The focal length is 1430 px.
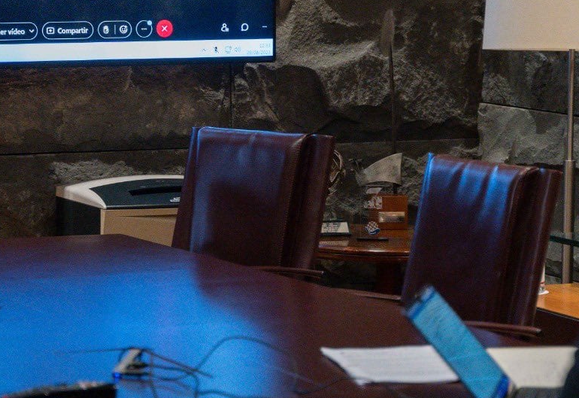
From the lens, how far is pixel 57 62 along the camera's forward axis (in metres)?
4.82

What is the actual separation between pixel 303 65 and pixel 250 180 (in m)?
1.35

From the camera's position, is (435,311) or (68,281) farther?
(68,281)

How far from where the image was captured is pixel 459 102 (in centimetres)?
544

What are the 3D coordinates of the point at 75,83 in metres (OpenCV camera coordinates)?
(-0.75, -0.41, 4.99)

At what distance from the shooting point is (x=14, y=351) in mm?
2449

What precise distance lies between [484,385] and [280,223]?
1.85 meters

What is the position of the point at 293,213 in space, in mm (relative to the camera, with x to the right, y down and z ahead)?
(11, 38, 3882)

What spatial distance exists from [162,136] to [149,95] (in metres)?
0.15

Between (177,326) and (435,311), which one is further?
(177,326)

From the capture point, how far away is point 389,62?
5266mm

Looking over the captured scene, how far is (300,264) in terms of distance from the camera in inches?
153

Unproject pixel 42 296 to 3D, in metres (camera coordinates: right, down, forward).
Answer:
(-0.51, 0.20, 2.97)

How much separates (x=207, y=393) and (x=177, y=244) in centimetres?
195

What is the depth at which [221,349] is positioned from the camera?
2.47 meters

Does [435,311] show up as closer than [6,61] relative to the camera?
Yes

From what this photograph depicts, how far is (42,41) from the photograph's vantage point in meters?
4.80

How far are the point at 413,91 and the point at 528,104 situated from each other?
0.45 m

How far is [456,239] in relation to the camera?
11.0 feet

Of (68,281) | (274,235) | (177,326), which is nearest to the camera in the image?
(177,326)

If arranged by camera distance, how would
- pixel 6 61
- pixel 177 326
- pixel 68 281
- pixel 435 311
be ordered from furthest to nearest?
1. pixel 6 61
2. pixel 68 281
3. pixel 177 326
4. pixel 435 311

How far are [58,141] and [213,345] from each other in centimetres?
264

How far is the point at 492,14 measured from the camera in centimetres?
448
